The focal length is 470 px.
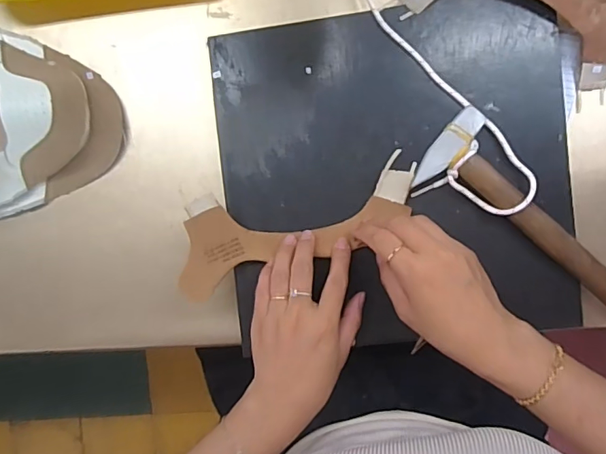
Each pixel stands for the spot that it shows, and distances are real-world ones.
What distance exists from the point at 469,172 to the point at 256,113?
197 millimetres

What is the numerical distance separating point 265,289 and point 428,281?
0.442 ft

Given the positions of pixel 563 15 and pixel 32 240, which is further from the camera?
pixel 32 240

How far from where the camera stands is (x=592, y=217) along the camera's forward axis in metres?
0.431

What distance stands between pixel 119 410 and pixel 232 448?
1.019 metres

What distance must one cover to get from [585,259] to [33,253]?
1.708 feet

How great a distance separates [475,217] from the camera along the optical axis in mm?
419

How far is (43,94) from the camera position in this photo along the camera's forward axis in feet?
1.391

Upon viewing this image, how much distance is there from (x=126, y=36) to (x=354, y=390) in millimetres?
411

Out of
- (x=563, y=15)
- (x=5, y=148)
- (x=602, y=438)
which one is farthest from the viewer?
(x=5, y=148)

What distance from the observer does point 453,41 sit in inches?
16.20

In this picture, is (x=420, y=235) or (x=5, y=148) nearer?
(x=420, y=235)

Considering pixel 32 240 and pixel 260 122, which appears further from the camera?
pixel 32 240

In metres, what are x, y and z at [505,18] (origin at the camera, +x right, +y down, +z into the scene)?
(0.175, -0.180, 0.408)

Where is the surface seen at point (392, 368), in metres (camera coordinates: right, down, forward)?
(0.087, 0.139, 0.463)

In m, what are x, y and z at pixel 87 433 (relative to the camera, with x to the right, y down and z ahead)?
(-0.574, 0.550, 1.258)

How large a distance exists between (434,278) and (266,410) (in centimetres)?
16.7

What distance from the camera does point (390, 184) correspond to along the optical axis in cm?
41.3

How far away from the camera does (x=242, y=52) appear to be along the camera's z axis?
1.411 feet

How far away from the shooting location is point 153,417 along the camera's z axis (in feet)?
4.155

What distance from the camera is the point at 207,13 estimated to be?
1.488ft

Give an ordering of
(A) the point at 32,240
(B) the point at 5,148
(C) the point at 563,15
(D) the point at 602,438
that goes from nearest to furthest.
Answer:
(D) the point at 602,438, (C) the point at 563,15, (B) the point at 5,148, (A) the point at 32,240

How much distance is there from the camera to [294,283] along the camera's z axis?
0.387m
